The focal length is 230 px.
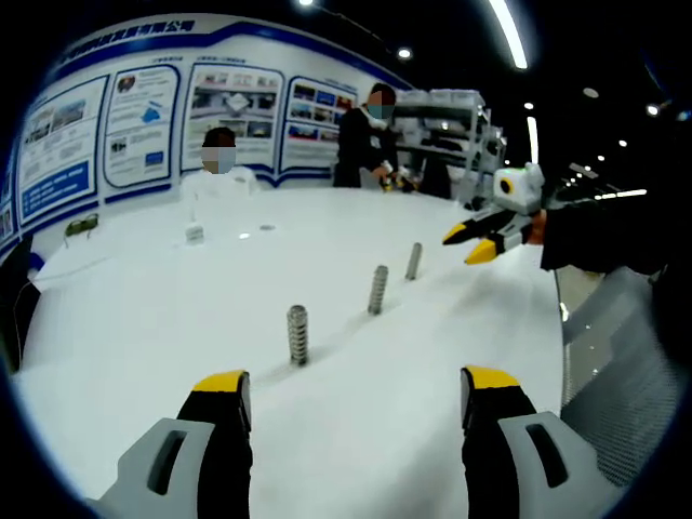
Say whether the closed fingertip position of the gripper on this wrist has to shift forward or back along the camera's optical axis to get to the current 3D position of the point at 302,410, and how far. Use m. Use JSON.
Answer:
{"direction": "forward", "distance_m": 0.025}

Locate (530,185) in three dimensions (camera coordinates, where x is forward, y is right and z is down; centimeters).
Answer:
(24.7, 26.3, -11.7)

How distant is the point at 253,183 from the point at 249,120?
983mm

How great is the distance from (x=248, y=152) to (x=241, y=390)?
7.360ft

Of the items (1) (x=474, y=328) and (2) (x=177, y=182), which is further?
(2) (x=177, y=182)

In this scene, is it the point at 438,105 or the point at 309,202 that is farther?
the point at 438,105

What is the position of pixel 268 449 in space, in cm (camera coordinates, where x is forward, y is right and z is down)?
(10.6, -5.4, 12.0)

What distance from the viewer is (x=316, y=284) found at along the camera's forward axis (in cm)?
30.2

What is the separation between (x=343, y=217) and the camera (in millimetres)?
649

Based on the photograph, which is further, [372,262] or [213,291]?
[372,262]

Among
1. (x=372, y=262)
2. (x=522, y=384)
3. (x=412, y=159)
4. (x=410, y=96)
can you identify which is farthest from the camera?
(x=412, y=159)

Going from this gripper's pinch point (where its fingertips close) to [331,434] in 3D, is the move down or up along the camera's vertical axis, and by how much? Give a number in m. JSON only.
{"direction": "down", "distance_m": 0.057}

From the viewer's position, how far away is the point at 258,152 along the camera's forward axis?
1878 mm

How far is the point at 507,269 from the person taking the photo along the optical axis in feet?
1.465

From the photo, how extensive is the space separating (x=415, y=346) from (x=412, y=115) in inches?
127.54

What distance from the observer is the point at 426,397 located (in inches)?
6.28

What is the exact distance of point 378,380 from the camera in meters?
0.175

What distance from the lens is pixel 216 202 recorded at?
71.3 cm

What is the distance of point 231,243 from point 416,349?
0.365 meters

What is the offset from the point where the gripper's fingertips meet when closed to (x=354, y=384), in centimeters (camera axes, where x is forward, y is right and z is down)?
(5.3, -0.1, 3.8)

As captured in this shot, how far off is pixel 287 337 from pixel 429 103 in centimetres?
278.6

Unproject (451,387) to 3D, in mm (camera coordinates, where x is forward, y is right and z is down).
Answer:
(169, 89, 108)

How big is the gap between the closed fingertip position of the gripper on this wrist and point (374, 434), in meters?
0.062

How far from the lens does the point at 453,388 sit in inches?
6.59

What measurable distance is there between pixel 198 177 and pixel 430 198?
4.914 ft

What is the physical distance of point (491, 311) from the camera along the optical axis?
284 mm

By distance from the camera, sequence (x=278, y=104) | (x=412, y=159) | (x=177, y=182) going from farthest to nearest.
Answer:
(x=412, y=159) > (x=278, y=104) > (x=177, y=182)
